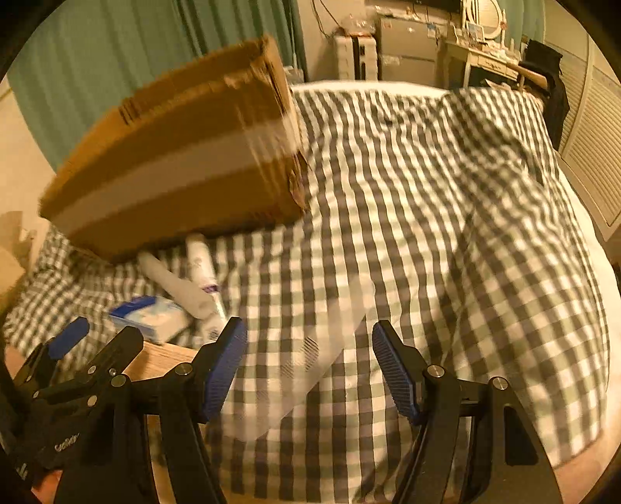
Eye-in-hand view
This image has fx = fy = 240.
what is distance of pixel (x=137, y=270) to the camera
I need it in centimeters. roughly 22.3 centimeters
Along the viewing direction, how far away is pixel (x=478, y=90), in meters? roughly 0.213 meters
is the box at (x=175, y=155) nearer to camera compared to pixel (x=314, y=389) yes
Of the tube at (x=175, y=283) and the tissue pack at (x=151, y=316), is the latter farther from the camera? no
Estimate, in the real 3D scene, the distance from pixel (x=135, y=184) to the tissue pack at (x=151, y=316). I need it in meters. roughly 0.104 meters
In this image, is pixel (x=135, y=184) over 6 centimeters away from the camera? yes
